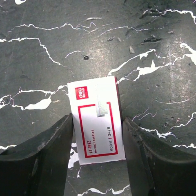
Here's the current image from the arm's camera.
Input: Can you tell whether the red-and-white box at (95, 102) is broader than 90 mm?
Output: nope
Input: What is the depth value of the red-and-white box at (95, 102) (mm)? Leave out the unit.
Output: 140
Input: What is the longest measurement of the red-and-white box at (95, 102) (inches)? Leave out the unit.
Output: 2.6
